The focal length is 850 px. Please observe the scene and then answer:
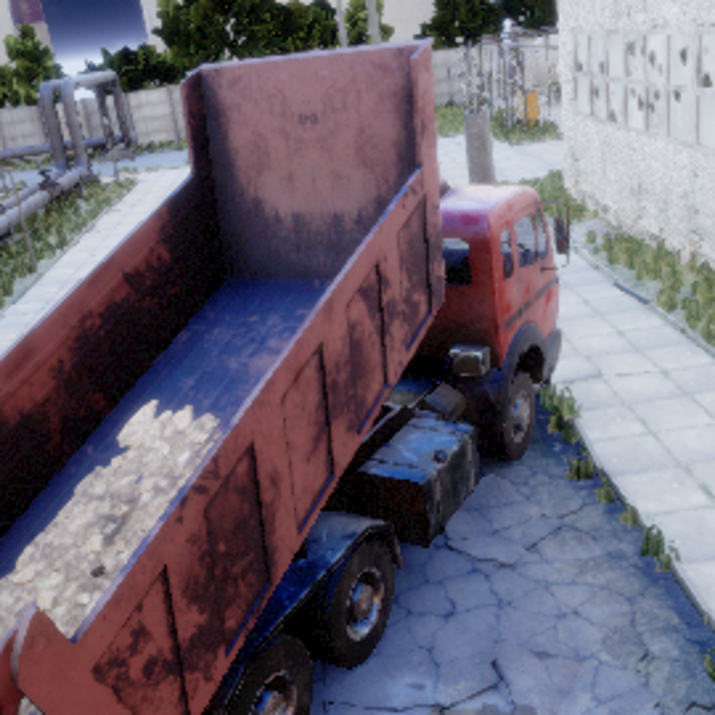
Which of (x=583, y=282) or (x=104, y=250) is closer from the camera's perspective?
(x=583, y=282)

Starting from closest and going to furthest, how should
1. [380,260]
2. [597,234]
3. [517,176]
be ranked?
[380,260] < [597,234] < [517,176]

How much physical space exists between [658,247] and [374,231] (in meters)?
13.7

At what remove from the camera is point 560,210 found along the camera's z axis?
78.6ft

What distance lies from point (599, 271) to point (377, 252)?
1321 cm

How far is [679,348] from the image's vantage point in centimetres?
1514

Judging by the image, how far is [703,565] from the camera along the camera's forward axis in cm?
956

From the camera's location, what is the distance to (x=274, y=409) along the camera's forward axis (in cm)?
665

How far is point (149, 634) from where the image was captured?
226 inches

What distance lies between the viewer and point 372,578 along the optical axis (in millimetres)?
8866

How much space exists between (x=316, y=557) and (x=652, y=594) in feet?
12.5

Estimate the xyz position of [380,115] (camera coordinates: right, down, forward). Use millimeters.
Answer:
(239, -2579, 8822)

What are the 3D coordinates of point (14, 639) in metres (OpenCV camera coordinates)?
(-1.94, 1.58, 4.86)

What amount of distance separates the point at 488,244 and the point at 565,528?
11.8 ft

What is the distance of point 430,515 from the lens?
918cm

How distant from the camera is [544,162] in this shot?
3363cm

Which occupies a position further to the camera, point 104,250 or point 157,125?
point 157,125

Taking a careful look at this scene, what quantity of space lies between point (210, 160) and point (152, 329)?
222cm

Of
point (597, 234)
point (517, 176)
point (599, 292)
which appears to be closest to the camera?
point (599, 292)

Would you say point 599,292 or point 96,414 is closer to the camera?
point 96,414

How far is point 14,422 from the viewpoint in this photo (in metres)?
8.18

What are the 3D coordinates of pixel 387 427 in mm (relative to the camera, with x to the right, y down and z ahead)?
(360, 797, 10055)

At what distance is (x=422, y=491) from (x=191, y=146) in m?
4.77
